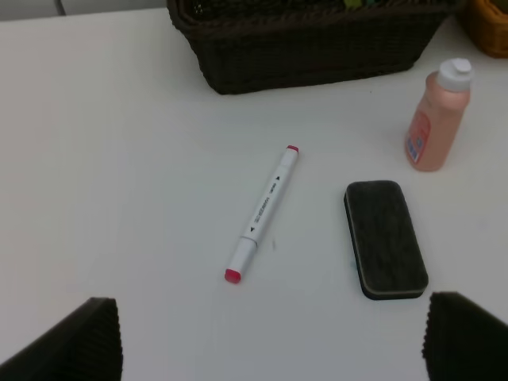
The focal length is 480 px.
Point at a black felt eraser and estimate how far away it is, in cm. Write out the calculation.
Location: (392, 273)
Opposite edges: (353, 247), (414, 233)
Size in pixels = √((414 − 353)² + (247 − 233)²) = 63 px
Real size ≈ 5.3 cm
Distance = focal length × real size / size in pixels = 480 × 5.3 / 63 = 40.4 cm
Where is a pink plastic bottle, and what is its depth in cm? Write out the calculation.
Location: (443, 103)
Opposite edges: (417, 106), (460, 121)
Size in pixels = √((460 − 417)² + (121 − 106)²) = 46 px
Real size ≈ 4.1 cm
Distance = focal length × real size / size in pixels = 480 × 4.1 / 46 = 42.8 cm
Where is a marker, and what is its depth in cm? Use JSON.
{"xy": [251, 238], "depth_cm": 40.3}
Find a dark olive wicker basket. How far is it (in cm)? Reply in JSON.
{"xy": [290, 44], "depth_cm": 46.9}
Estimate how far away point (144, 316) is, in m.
0.377
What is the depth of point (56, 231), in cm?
42.4
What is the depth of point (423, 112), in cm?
42.7
